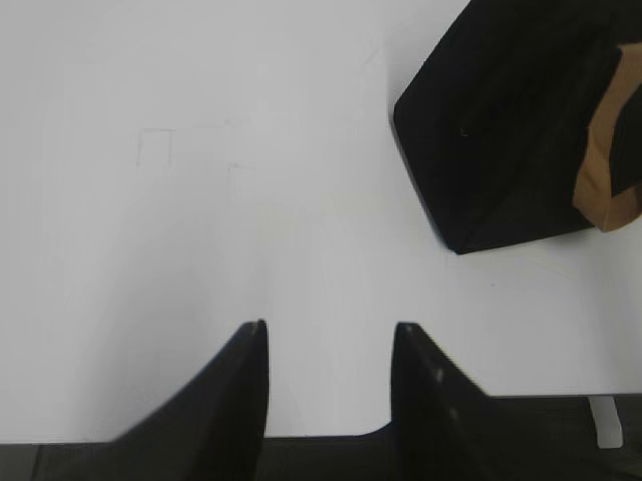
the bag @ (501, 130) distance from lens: 0.332 m
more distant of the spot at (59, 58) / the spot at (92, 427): The spot at (59, 58)
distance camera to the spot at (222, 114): 0.462 m
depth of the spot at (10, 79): 0.448 m
